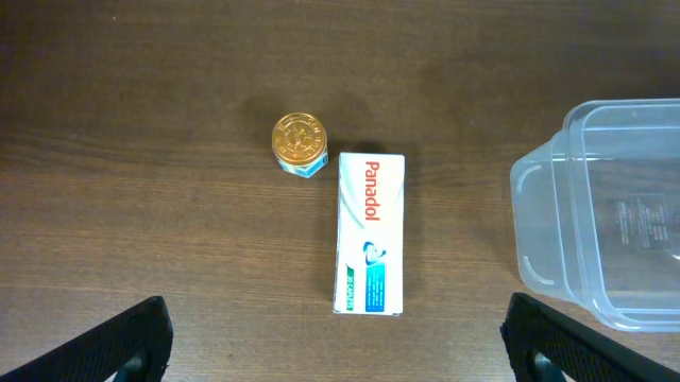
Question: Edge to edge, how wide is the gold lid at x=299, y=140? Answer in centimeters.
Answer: ~3.8 centimeters.

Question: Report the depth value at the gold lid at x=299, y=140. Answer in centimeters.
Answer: ~24.9 centimeters.

